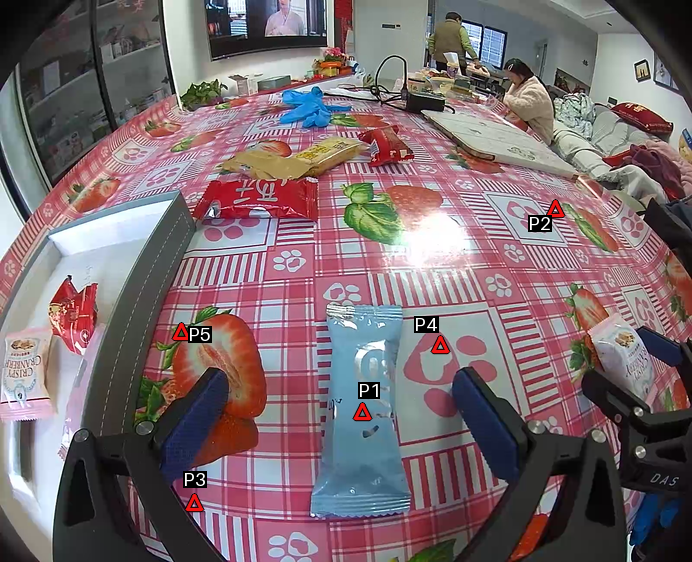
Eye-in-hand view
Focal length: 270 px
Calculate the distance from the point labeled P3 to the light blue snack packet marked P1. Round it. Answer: 9 cm
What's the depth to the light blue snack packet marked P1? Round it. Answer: 10 cm
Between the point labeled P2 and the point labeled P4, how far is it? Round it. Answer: 24 cm
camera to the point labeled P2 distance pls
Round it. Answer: 21 cm
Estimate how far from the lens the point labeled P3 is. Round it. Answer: 7 cm
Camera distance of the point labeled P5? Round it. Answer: 13 cm
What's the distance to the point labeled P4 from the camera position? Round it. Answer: 12 cm
